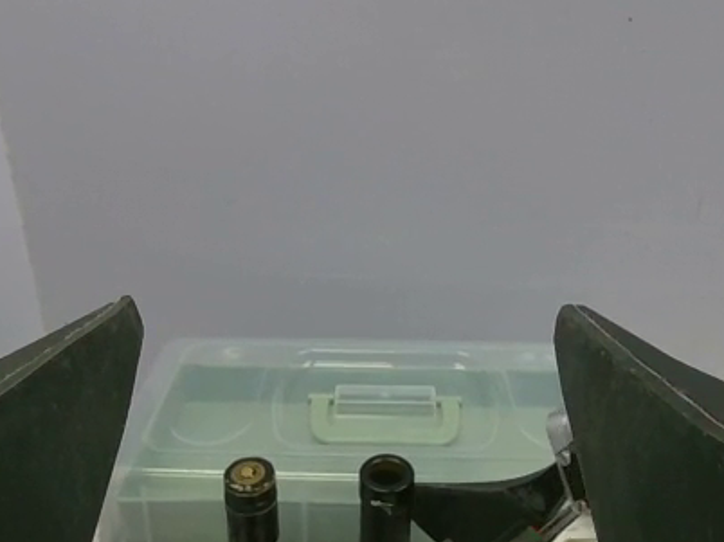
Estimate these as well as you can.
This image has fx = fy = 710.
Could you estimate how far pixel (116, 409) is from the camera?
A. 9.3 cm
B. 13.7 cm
B
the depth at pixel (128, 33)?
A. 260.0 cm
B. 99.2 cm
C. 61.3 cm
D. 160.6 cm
C
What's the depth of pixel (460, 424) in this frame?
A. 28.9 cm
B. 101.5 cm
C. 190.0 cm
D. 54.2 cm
D
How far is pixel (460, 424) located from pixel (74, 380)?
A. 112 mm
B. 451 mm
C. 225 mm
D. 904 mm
B
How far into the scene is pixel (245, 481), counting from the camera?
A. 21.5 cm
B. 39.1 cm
B
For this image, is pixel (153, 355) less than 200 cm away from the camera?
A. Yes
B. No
A
